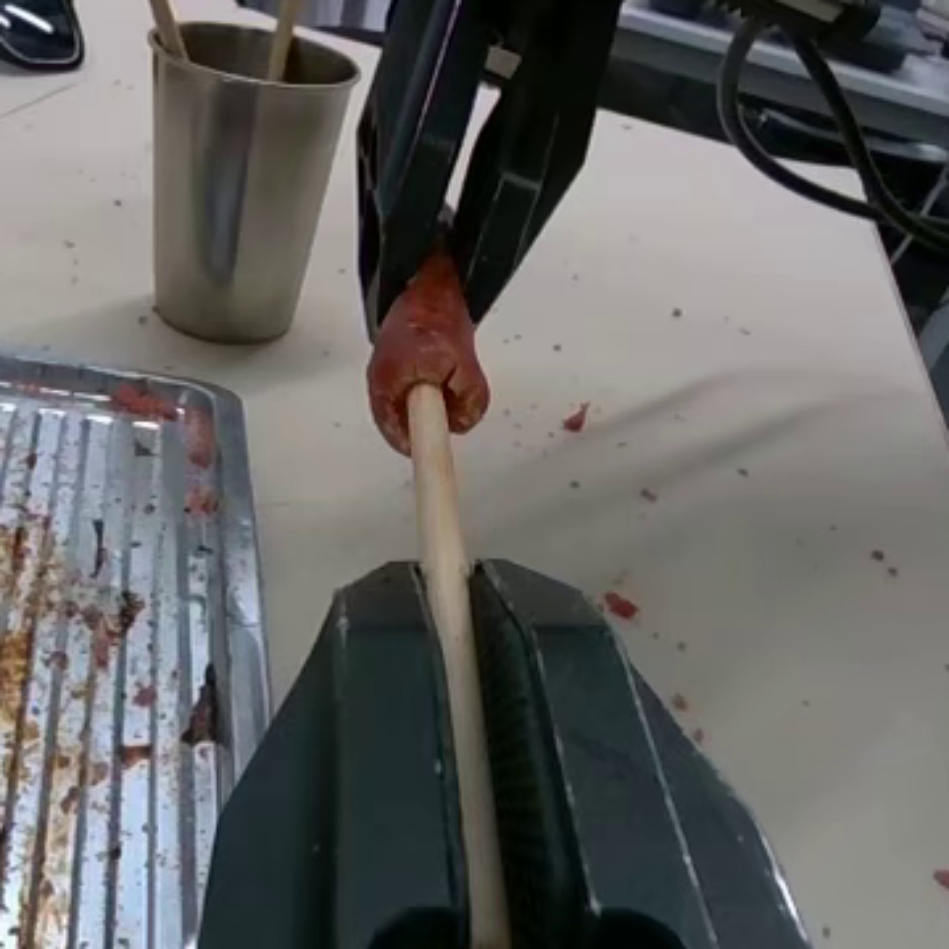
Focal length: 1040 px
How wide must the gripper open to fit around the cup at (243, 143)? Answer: 0.056 m
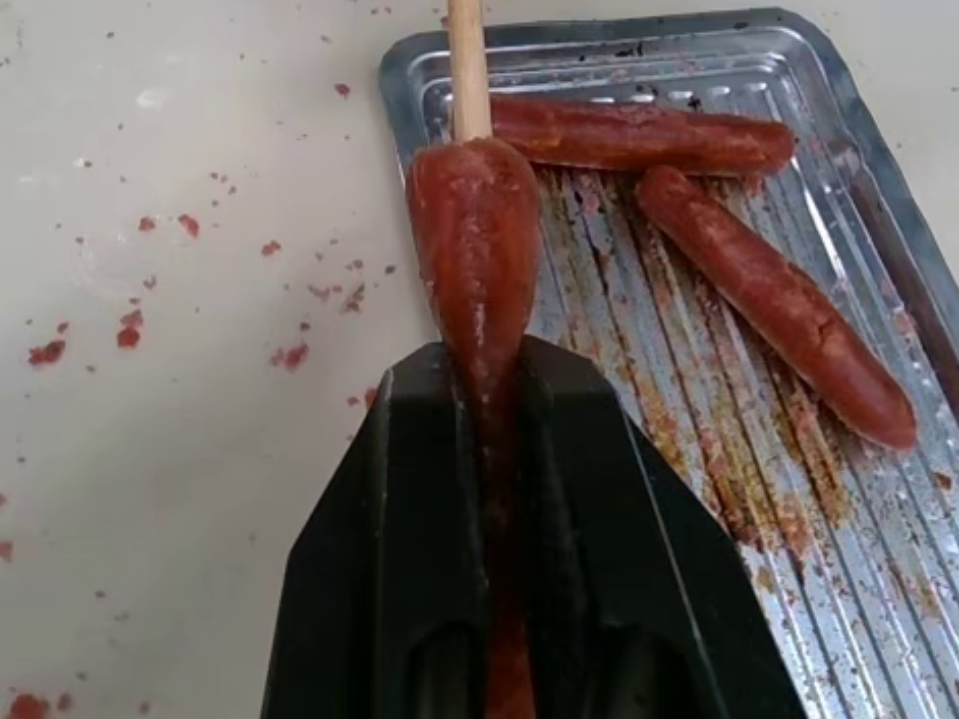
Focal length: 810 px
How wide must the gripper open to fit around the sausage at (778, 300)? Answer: 0.018 m
